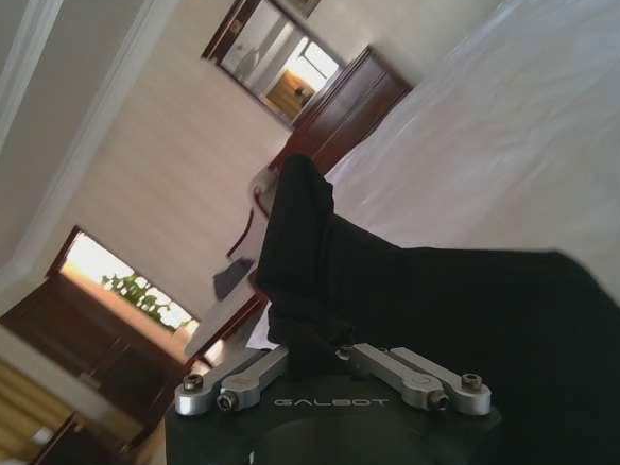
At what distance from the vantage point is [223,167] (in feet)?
12.698

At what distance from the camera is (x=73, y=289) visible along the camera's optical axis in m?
4.714

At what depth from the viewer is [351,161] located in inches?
56.75

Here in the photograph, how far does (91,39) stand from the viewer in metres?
3.046

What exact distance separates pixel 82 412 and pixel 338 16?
184.56 inches

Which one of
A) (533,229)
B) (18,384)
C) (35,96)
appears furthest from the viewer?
(18,384)

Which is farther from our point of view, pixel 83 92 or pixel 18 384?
pixel 18 384

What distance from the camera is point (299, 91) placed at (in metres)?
3.463

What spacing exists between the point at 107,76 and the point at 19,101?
3.005 ft

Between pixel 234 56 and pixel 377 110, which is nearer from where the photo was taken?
pixel 377 110

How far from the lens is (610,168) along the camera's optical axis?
353mm

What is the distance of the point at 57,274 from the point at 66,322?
23.87 inches

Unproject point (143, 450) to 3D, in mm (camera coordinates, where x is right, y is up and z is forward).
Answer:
(-1746, -2299, 4239)

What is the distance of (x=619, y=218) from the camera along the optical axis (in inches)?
12.25

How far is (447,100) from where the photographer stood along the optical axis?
3.031ft

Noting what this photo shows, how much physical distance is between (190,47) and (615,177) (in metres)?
3.706

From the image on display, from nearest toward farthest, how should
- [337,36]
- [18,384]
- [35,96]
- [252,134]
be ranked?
[35,96], [337,36], [252,134], [18,384]

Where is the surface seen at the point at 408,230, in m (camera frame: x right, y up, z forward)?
(0.140, 0.002, 0.599)

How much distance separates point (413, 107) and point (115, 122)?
3461 mm

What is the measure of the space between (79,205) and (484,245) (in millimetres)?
4636

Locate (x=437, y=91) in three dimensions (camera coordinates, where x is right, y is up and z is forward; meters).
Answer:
(0.324, 0.356, 1.074)

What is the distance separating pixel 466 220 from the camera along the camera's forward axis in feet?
1.632

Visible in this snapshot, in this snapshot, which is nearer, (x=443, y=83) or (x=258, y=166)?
(x=443, y=83)
